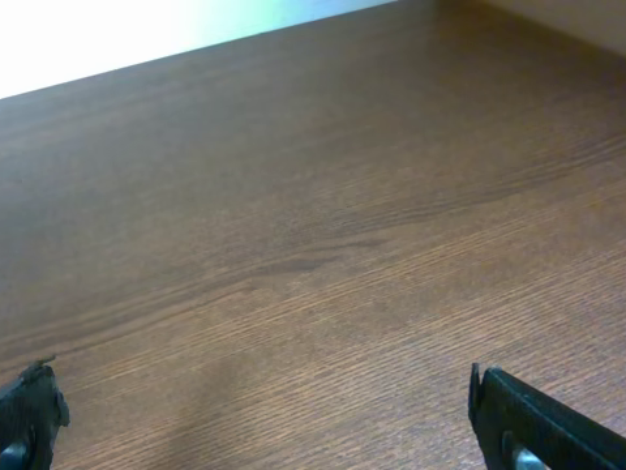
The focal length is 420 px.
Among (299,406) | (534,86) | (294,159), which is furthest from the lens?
(534,86)

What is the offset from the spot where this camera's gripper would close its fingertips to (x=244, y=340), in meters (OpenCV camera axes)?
(-0.032, 0.029, 0.160)

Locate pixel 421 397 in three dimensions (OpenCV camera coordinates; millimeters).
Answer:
(57, 86, 231)

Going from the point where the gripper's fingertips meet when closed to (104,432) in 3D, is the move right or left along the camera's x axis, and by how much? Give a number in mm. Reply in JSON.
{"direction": "left", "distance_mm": 101}

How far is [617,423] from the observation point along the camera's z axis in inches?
8.76

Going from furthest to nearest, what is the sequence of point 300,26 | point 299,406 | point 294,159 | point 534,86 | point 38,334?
point 300,26, point 534,86, point 294,159, point 38,334, point 299,406

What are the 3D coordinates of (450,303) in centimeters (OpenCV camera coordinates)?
(8.4, 4.2, 27.2)

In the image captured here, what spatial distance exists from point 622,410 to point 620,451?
20.3cm

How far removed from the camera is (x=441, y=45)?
1.776 feet

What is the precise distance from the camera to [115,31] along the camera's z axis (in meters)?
0.512

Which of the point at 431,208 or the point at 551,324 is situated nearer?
the point at 551,324

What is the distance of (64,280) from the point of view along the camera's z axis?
288 millimetres

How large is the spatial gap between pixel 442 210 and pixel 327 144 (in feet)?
0.411

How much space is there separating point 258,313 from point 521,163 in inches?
10.03

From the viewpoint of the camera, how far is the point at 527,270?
290 millimetres

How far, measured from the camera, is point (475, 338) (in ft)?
0.837

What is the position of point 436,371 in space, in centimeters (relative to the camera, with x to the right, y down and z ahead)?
(6.7, 7.5, 24.1)

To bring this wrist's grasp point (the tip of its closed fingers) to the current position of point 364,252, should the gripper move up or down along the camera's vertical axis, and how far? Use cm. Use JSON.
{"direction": "up", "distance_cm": 2.2}

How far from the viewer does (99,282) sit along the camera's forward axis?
28.6cm

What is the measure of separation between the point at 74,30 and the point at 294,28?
0.960ft

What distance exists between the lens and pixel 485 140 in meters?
0.393

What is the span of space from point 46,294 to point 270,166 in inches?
8.09

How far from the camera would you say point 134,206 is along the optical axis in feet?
1.120

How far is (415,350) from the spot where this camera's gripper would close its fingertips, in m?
0.172

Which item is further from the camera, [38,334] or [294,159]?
[294,159]

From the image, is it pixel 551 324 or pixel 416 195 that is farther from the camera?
pixel 416 195

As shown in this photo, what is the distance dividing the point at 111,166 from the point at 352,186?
0.226 metres
